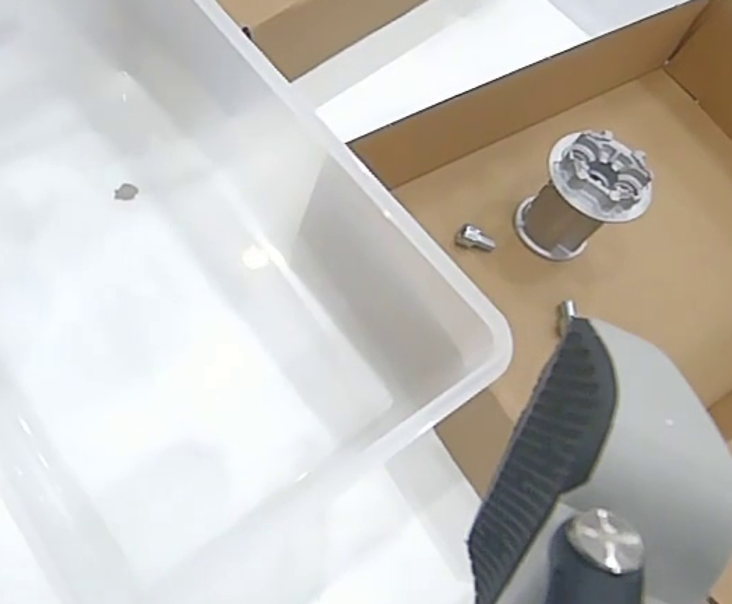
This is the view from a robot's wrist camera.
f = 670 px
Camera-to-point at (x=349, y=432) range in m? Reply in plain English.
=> The z-distance from the camera to the point at (x=349, y=432) is 0.348 metres.
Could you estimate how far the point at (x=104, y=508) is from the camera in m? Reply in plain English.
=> The point at (x=104, y=508) has a depth from the camera of 0.300 metres.
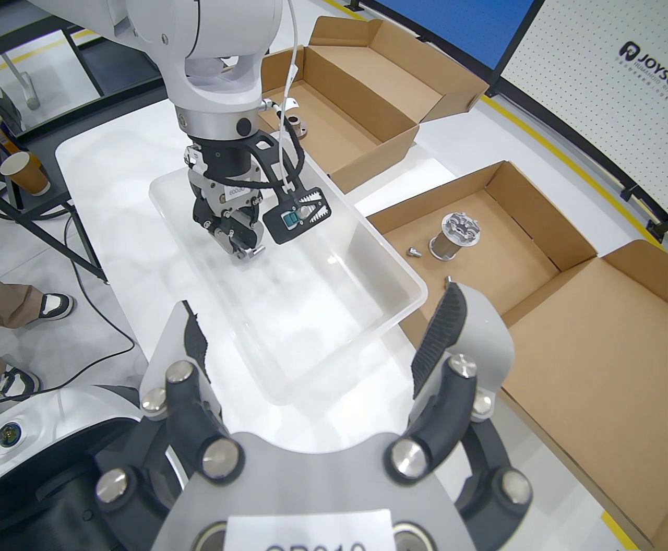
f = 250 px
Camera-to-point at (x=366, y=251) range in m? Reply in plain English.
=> The z-distance from the camera to the point at (x=366, y=251) is 0.323 metres.
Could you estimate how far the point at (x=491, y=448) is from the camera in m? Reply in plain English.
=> The point at (x=491, y=448) has a depth from the camera of 0.070 metres.
